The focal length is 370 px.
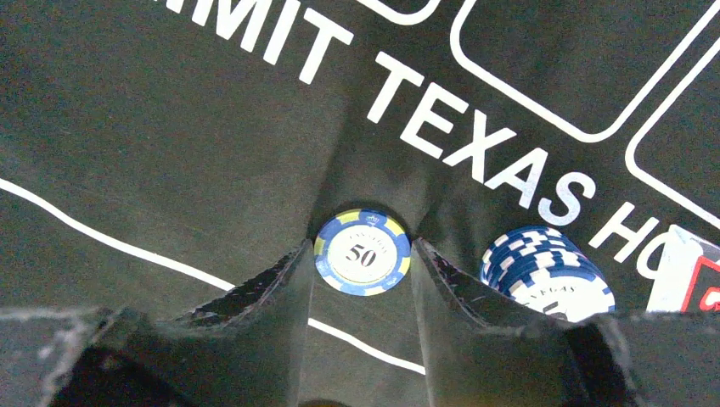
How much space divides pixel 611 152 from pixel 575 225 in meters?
0.03

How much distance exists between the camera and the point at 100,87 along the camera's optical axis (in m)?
0.13

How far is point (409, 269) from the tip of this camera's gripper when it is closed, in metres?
0.02

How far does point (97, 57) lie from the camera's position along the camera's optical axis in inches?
4.89

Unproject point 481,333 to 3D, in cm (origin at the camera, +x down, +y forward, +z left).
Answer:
(2.3, 6.5, -2.1)

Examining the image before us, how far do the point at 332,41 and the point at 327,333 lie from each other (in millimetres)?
125

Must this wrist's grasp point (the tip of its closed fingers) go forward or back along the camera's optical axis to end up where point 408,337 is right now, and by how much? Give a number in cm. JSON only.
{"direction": "forward", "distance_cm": 2.1}

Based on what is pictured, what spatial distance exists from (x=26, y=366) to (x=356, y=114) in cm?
11.2

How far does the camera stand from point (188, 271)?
0.520 feet

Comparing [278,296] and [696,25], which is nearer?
[278,296]

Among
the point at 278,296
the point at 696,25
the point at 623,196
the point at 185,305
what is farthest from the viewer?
the point at 185,305

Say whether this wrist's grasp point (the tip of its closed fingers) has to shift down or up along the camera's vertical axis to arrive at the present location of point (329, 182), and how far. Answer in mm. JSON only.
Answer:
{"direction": "up", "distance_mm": 26}

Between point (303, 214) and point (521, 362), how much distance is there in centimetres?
10.8

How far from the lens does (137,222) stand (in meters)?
0.15

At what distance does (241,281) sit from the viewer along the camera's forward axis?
160 mm

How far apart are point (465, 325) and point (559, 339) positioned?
0.109 ft

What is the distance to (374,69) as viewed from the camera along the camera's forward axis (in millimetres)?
124

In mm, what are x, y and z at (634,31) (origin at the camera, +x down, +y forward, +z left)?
(-56, 117, -88)

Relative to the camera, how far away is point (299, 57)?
0.403ft

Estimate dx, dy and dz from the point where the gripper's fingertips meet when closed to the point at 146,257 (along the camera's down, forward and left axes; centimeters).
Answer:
(0.5, 0.7, 9.2)

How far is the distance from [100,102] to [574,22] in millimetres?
165

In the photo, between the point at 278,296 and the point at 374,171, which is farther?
the point at 374,171

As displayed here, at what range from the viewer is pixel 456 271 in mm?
107

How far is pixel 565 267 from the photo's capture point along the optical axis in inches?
4.79

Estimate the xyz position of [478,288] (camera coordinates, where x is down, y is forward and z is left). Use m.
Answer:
(0.022, 0.094, -0.030)

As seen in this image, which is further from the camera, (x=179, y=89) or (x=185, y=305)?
(x=185, y=305)

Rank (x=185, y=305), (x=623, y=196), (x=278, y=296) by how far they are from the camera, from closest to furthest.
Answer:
1. (x=278, y=296)
2. (x=623, y=196)
3. (x=185, y=305)
